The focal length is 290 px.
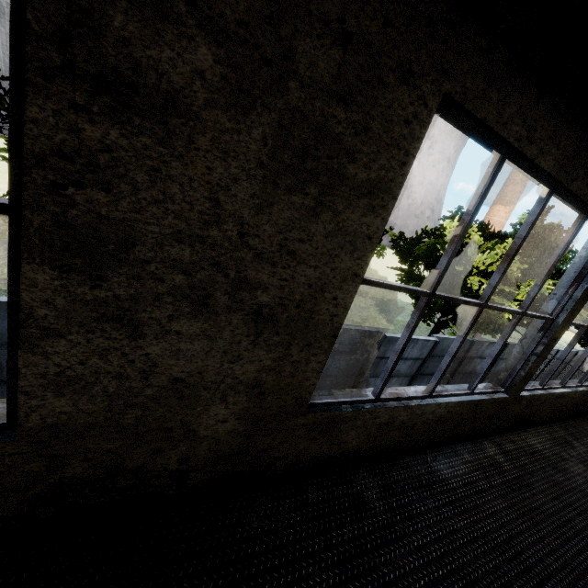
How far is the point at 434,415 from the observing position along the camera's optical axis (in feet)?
12.4

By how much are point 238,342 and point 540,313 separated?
15.2ft

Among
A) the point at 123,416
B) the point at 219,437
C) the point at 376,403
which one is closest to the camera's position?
the point at 123,416

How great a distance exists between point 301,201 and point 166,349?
1.23 metres

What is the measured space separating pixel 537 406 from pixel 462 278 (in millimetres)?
9431

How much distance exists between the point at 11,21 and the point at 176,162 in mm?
683

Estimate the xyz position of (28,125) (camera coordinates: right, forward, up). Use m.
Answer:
(-1.05, 1.16, 0.67)

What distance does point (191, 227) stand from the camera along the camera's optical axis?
1.58 meters

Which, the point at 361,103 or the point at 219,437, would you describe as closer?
the point at 361,103

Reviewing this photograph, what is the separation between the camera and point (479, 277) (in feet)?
41.7

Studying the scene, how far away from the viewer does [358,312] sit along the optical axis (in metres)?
23.3

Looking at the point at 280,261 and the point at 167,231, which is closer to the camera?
the point at 167,231

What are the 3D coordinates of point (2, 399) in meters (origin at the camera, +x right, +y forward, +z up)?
(-6.00, 6.05, -2.16)

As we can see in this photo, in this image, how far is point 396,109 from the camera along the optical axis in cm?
175

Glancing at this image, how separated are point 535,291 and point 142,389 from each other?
170 inches

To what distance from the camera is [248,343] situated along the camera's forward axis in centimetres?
207

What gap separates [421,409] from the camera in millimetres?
3557

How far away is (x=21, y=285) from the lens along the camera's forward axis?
138 centimetres

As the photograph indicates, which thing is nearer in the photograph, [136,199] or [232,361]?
[136,199]

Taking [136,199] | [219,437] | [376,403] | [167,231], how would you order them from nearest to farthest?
[136,199] < [167,231] < [219,437] < [376,403]

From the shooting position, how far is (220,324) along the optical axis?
191 centimetres

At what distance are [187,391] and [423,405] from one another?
281 centimetres

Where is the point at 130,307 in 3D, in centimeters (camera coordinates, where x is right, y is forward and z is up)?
(-91, 163, -7)
